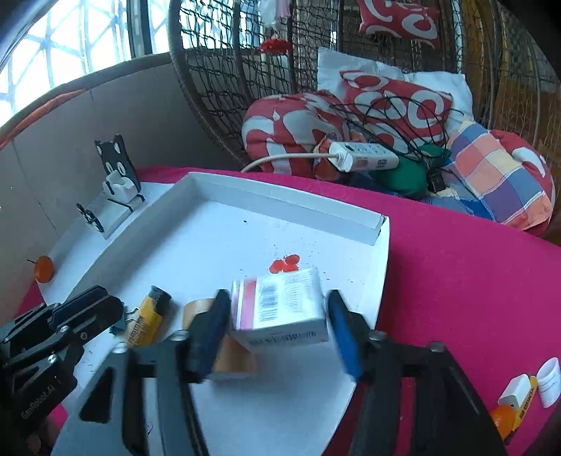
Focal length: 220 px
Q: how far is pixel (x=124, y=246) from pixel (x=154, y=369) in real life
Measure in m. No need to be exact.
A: 0.19
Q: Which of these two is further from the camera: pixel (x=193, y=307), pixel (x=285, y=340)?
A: pixel (x=193, y=307)
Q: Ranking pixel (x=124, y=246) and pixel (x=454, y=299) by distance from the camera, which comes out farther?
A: pixel (x=124, y=246)
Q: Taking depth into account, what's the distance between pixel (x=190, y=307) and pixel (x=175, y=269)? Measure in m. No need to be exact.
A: 0.09
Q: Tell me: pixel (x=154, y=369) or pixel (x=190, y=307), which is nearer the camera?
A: pixel (x=154, y=369)
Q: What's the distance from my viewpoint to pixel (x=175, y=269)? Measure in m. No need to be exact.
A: 0.21
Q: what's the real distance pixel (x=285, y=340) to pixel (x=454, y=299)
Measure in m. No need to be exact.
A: 0.18
